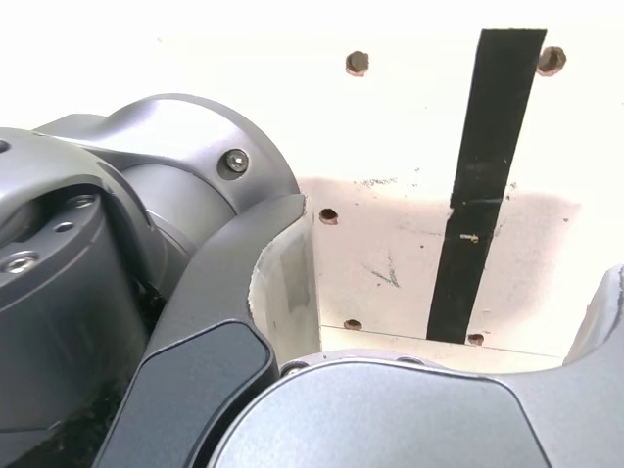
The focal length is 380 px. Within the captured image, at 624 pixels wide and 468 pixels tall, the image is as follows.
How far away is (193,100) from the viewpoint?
15.3cm

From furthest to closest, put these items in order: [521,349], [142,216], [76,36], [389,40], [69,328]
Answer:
[521,349]
[76,36]
[389,40]
[142,216]
[69,328]

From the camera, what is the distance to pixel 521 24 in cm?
12.3

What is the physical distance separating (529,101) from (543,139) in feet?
0.052

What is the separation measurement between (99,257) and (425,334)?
17.1cm

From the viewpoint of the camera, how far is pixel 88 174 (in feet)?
0.280

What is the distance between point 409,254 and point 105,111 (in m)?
0.153

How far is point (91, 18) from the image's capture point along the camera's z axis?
0.485 feet

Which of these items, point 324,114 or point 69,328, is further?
point 324,114

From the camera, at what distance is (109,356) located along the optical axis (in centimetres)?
8.9

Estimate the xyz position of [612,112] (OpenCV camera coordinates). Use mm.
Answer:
(103, -42, 131)

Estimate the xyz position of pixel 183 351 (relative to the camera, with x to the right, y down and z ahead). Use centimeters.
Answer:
(-2.3, 2.2, 6.9)

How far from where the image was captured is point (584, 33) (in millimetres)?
121

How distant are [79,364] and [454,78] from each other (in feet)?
0.464

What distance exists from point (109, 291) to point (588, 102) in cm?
16.0

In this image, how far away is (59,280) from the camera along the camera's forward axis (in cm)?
7.5

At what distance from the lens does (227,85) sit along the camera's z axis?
15.2 cm

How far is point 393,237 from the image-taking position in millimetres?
177

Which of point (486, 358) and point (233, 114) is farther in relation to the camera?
point (486, 358)

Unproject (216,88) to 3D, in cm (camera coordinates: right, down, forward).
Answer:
(-3.9, -5.9, 15.4)

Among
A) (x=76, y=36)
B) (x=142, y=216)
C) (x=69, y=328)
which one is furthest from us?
(x=76, y=36)

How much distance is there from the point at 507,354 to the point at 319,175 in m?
0.140

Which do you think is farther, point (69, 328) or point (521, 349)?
point (521, 349)
